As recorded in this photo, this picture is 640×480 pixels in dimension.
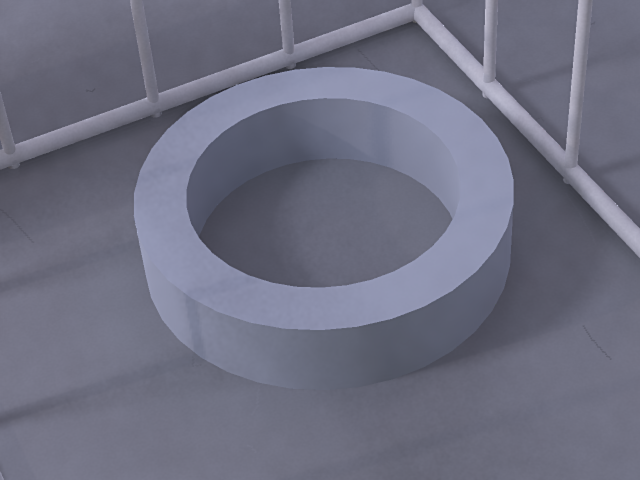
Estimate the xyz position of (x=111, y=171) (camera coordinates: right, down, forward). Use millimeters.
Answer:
(-64, -21, 455)

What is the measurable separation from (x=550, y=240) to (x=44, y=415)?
0.15 m

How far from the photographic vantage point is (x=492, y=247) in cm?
39.0

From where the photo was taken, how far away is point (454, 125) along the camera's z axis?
1.394 feet

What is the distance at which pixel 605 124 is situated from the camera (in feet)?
1.50

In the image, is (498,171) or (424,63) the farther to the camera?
(424,63)

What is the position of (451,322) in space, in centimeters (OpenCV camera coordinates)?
(3.4, 2.2, 38.9)

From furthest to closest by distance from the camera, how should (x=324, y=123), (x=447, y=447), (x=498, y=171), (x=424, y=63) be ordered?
(x=424, y=63)
(x=324, y=123)
(x=498, y=171)
(x=447, y=447)

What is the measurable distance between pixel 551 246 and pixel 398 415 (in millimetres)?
74

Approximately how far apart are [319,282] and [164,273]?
0.162 feet

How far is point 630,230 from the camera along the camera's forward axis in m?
0.42

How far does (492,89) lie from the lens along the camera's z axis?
463 mm

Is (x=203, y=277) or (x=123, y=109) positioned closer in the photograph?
(x=203, y=277)

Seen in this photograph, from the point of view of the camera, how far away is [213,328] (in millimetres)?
386

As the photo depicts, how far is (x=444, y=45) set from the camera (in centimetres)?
48.1

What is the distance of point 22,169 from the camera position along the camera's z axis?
45.8cm

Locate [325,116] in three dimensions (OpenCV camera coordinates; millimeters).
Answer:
(2, -37, 442)

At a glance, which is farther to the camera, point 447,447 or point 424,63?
point 424,63

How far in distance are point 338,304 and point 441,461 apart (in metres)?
0.05

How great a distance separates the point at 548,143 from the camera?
17.45 inches

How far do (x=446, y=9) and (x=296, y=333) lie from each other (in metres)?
0.17

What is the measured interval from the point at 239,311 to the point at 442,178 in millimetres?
84

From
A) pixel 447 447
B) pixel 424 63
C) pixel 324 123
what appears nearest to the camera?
pixel 447 447
